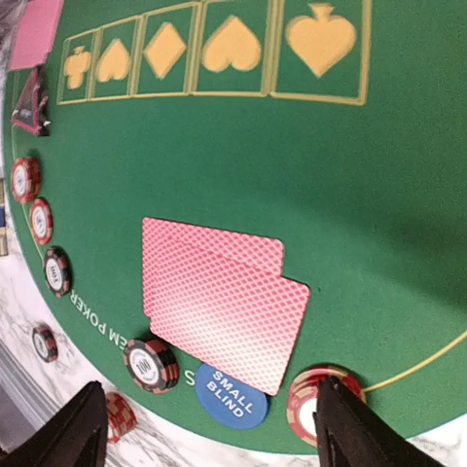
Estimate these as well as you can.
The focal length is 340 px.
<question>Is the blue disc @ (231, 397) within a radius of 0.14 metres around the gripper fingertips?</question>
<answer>yes</answer>
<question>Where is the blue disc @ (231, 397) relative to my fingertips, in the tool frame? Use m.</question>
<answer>0.012 metres right, 0.074 metres down and 0.054 metres forward</answer>
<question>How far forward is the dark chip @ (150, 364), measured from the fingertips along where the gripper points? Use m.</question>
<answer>0.082 metres</answer>
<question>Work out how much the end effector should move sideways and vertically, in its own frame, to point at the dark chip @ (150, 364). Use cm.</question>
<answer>3.7 centimetres left and 7.6 centimetres down</answer>
